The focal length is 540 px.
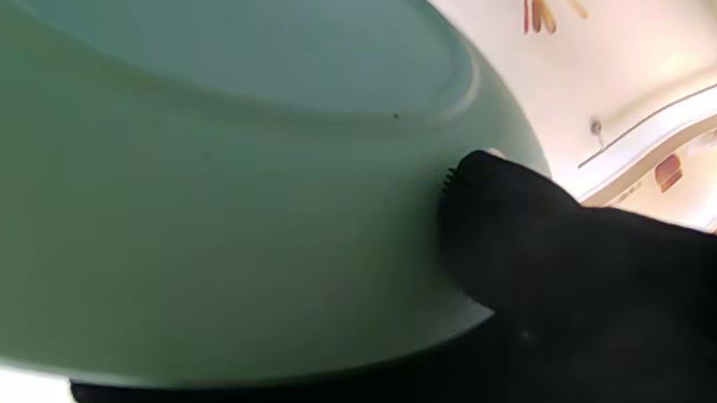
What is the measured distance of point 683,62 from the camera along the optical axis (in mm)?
820

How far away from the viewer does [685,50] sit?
0.82 meters

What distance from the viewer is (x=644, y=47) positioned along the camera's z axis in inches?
30.72

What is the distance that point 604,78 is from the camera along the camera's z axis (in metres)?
0.75

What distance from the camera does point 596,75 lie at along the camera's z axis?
29.18 inches

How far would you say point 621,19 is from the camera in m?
0.75
